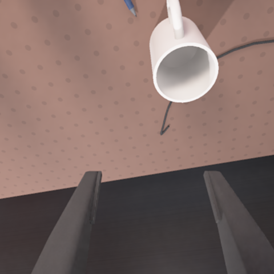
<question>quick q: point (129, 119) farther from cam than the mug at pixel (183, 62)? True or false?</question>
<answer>true</answer>
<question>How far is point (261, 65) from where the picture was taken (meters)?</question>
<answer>Depth: 0.320m.</answer>
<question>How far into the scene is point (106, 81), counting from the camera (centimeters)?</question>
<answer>Roughly 34.2cm from the viewpoint.</answer>
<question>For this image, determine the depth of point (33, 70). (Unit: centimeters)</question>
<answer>About 33.0cm.</answer>
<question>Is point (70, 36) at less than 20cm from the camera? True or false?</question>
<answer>false</answer>
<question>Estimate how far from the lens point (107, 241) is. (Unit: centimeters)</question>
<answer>Its depth is about 62.6cm.</answer>
